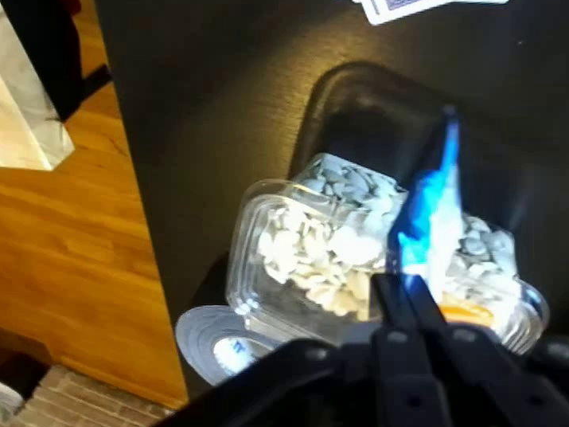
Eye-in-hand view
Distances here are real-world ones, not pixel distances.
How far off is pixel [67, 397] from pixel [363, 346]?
11 feet.
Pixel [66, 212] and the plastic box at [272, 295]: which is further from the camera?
Pixel [66, 212].
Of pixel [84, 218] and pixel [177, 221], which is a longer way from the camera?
Pixel [84, 218].
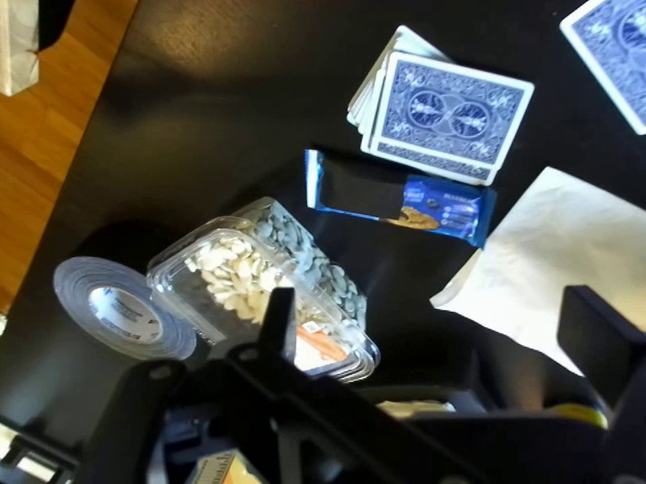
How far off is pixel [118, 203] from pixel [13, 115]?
5 feet.
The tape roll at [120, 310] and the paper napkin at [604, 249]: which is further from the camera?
The tape roll.
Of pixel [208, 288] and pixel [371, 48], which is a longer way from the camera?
Pixel [208, 288].
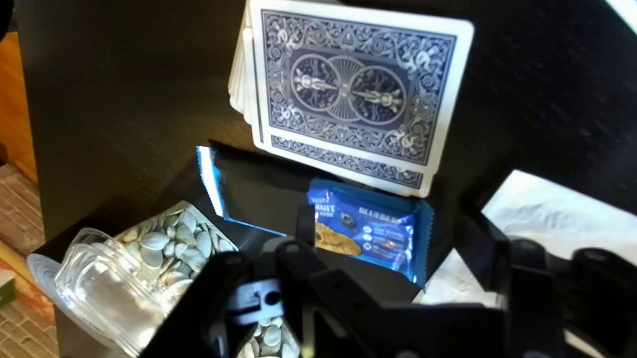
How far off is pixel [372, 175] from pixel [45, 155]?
1 foot.
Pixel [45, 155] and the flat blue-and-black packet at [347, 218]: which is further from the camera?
Pixel [45, 155].
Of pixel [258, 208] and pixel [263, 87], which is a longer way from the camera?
Pixel [258, 208].
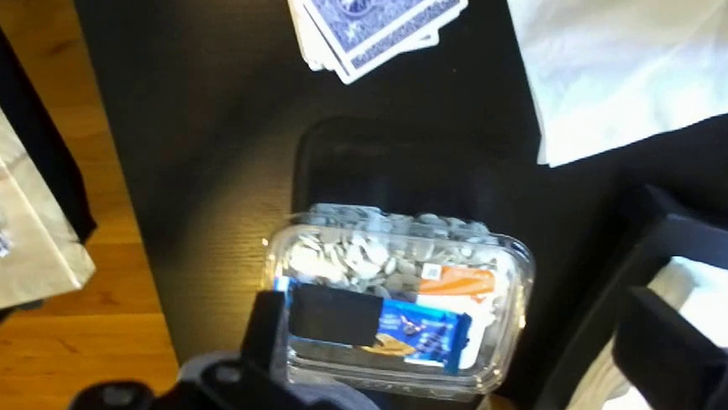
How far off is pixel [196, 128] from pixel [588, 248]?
1 foot.
